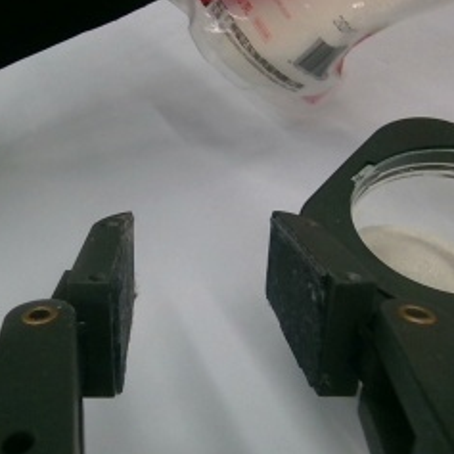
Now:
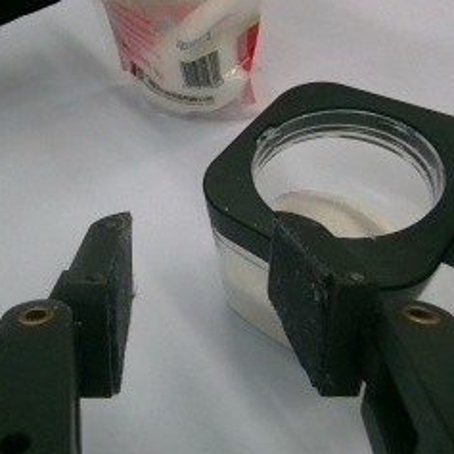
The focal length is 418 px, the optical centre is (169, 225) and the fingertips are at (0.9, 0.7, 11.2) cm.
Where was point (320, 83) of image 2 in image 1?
[424, 119]
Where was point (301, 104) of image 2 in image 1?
[402, 141]
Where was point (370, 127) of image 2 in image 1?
out of view
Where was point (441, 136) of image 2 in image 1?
out of view
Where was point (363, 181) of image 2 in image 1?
out of view
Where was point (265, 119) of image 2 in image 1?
[362, 156]
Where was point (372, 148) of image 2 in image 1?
out of view
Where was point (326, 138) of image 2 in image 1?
[426, 177]
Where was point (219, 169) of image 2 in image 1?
[314, 207]
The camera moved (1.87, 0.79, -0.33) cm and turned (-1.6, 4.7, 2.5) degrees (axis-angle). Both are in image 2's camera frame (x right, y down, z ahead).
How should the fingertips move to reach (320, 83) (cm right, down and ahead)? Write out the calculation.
Match in image 1: (424, 119)
Lens distortion: small
With the camera's turn undone = (424, 119) rotated by (1.6, -4.7, -2.5) degrees = (376, 102)
Disparity in x = 376 − 320 = 56 px
Pixels from centre = 376 − 169 = 207 px
Depth = (focal length × move right − pixels from centre × move ahead) ÷ disparity = (418 × 1.87 − 207 × (-0.33)) ÷ 56 = (781.66 − (-68.31)) ÷ 56 = 849.97 ÷ 56 = 15.2 cm
Right of the camera = (x − centre x) × depth ÷ focal length = (320 − 169) × 15.2 ÷ 418 = 5.5 cm
Down from the camera = (y − centre y) × depth ÷ focal length = (83 − 225) × 15.2 ÷ 418 = -5.2 cm
From the fingertips = (right, down, depth) − fingertips = (5.5, -5.2, 15.2) − (0.9, 0.7, 11.2) = (4.6, -5.9, 4.0) cm
Would closing now pinch that exact spot? no
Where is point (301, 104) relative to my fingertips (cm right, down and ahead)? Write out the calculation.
Match in image 1: (402, 141)
Lens distortion: small
With the camera's turn undone = (402, 141) rotated by (1.6, -4.7, -2.5) degrees = (356, 123)
Disparity in x = 356 − 301 = 55 px
Pixels from centre = 356 − 169 = 187 px
Depth = (focal length × move right − pixels from centre × move ahead) ÷ disparity = (418 × 1.87 − 187 × (-0.33)) ÷ 55 = (781.66 − (-61.71)) ÷ 55 = 843.37 ÷ 55 = 15.3 cm
Right of the camera = (x − centre x) × depth ÷ focal length = (301 − 169) × 15.3 ÷ 418 = 4.8 cm
Down from the camera = (y − centre y) × depth ÷ focal length = (104 − 225) × 15.3 ÷ 418 = -4.4 cm
From the fingertips = (right, down, depth) − fingertips = (4.8, -4.4, 15.3) − (0.9, 0.7, 11.2) = (3.9, -5.1, 4.1) cm
Would closing now pinch that exact spot? no
